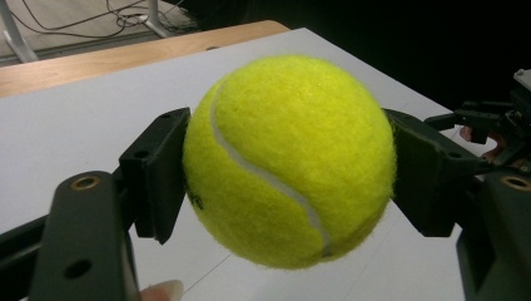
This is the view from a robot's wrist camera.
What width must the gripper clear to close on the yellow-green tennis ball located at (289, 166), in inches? 2.1 in.
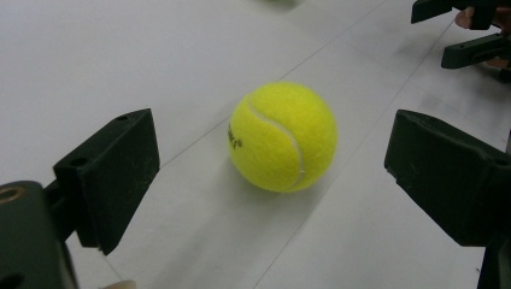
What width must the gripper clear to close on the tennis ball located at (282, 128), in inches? 2.4 in.
